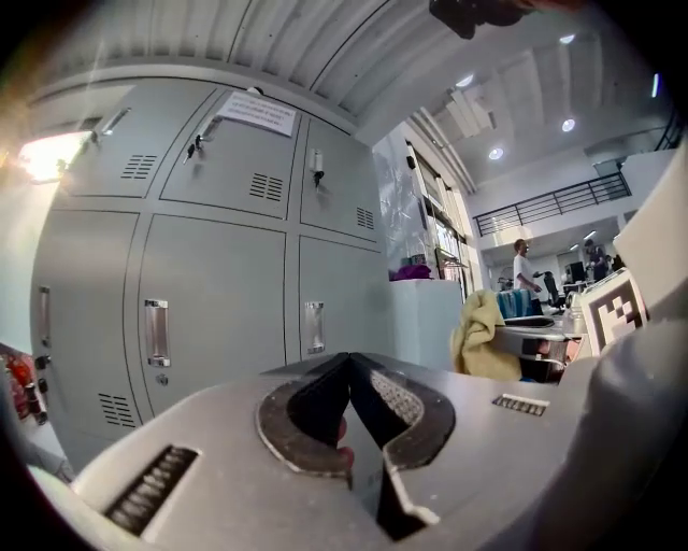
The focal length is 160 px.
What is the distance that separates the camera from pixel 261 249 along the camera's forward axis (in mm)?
287

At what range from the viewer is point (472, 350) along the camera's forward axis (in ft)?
0.528

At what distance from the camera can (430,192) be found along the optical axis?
130.39 inches

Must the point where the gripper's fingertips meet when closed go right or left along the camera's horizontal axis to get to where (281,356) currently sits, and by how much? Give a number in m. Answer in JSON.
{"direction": "left", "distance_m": 0.129}

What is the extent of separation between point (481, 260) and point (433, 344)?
541.2cm

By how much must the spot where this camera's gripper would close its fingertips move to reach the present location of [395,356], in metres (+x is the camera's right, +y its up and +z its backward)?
(0.149, -0.203, -0.358)

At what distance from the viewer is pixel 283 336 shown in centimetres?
28.6

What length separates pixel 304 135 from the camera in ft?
1.269

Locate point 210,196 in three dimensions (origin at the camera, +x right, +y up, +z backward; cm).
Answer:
(-25.2, 14.8, -23.4)

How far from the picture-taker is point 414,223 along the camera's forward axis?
794 mm

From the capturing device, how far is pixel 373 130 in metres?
1.113

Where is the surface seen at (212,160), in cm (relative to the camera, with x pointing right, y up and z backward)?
(-27.3, 23.5, -23.6)

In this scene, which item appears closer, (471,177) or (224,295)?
(224,295)

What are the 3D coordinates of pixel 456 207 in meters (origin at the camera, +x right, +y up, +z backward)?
(3.743, 2.299, -4.607)

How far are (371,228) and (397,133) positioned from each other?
2.715m

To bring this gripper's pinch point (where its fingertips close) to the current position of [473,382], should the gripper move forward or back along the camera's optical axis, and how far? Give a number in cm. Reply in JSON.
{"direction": "back", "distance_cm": 5.1}

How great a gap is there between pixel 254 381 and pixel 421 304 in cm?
48.7

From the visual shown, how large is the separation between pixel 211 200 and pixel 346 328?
15.48 inches

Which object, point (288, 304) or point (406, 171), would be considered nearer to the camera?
point (288, 304)

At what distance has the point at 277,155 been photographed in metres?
0.329

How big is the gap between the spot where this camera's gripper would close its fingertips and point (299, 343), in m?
0.232

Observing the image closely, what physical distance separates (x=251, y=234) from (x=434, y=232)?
308.9 centimetres

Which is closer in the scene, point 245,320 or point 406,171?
point 245,320

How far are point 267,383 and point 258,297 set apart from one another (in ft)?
0.772

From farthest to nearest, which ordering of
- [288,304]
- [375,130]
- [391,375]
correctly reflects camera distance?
[375,130] → [288,304] → [391,375]

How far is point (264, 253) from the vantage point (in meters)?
0.289

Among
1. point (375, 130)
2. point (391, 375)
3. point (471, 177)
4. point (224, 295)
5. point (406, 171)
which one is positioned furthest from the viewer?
point (471, 177)
